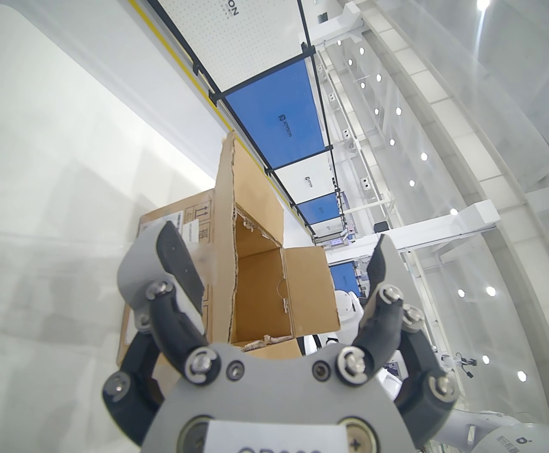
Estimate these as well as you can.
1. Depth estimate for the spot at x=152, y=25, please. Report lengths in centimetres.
150.2 centimetres
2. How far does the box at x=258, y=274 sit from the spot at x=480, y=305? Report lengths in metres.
6.599 metres
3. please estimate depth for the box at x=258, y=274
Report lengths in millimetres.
558 millimetres
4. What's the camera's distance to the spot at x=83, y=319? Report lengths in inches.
9.5 inches
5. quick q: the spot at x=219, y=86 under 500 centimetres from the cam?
yes
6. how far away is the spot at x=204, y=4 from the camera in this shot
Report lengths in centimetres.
150.2 centimetres
